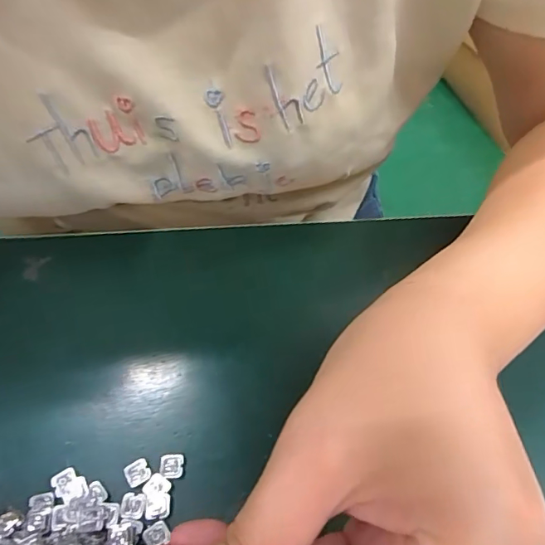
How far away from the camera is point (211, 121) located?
0.780 feet

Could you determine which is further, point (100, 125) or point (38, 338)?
point (38, 338)

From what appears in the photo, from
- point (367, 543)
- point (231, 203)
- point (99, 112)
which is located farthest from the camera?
point (231, 203)

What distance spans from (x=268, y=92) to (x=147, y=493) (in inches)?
7.20

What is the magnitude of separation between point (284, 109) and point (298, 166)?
3.6cm

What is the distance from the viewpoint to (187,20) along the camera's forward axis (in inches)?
8.43

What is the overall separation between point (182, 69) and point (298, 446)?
0.592 ft

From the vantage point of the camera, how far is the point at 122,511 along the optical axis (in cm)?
19.7

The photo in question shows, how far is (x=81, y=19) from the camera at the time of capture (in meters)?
0.207

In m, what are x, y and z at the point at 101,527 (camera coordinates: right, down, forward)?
(-0.070, 0.107, 0.193)

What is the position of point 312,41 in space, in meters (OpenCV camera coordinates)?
(0.019, -0.097, 0.213)

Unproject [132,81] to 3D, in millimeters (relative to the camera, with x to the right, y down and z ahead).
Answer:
(-58, -80, 223)

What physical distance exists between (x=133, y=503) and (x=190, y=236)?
0.564 feet

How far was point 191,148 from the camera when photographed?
0.805ft

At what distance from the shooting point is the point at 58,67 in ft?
0.715

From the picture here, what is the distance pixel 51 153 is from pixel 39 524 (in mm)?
161

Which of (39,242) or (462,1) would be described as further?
(39,242)

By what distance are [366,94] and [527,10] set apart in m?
0.077

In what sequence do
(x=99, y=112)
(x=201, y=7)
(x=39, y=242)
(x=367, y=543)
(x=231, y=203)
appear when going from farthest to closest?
1. (x=231, y=203)
2. (x=39, y=242)
3. (x=99, y=112)
4. (x=201, y=7)
5. (x=367, y=543)

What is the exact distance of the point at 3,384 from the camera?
0.277 metres

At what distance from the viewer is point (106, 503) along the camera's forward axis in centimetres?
19.9

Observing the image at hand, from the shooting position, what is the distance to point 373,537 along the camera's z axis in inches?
4.33

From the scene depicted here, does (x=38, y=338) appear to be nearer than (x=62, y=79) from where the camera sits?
No
